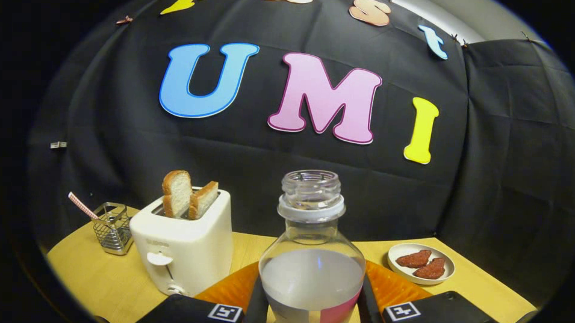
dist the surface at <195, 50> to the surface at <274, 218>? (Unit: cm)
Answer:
Looks like 68.4 cm.
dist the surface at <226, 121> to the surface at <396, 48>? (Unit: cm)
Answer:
Looks like 75.1 cm.
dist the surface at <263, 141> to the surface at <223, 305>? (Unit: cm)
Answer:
Looks like 51.2 cm.
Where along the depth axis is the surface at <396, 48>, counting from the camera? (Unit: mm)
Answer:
Looks like 608 mm.
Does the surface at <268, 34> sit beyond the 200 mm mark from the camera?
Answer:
Yes
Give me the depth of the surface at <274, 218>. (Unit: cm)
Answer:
It's roughly 58.2 cm from the lens.
